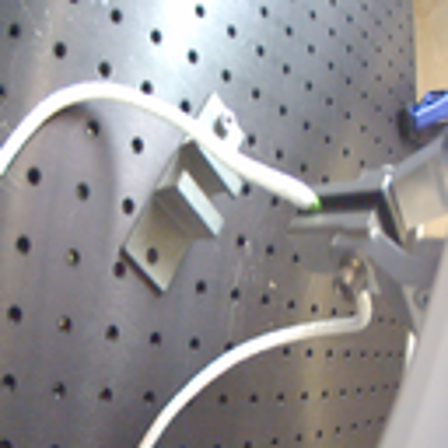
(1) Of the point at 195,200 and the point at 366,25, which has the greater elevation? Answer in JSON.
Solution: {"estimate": "point at 195,200"}
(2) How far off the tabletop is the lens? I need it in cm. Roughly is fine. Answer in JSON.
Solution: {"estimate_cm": 18}
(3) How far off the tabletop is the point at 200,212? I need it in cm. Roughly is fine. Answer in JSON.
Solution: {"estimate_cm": 3}
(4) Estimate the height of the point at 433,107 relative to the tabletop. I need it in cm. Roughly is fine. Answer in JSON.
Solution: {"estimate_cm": 3}
